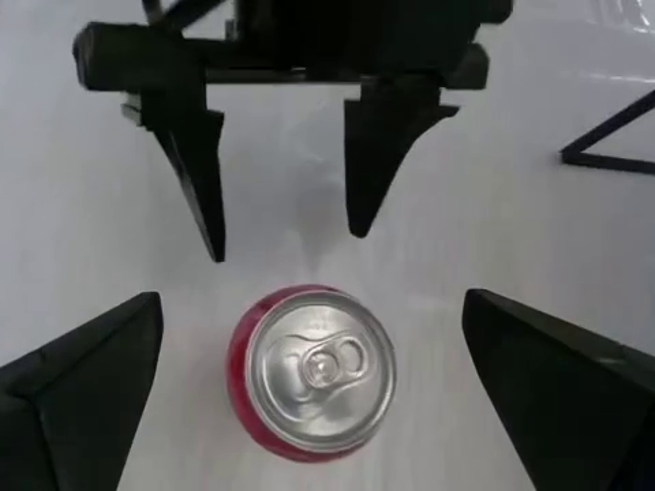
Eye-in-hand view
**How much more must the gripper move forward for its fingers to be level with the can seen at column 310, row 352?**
4cm more.

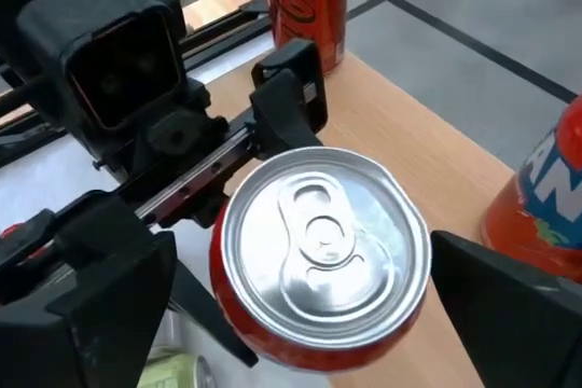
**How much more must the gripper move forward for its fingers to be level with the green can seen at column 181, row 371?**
13cm more.

